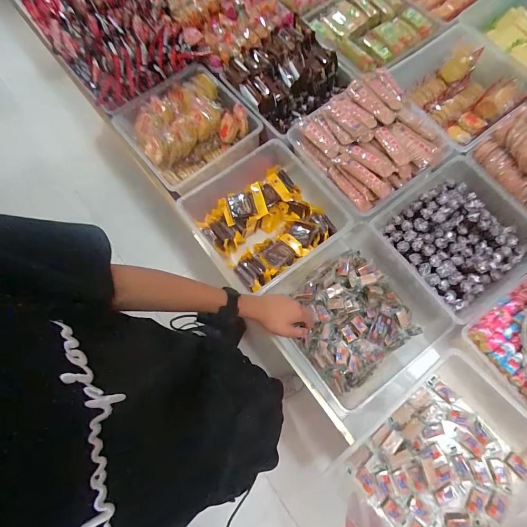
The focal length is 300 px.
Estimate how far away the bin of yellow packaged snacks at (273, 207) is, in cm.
75.2
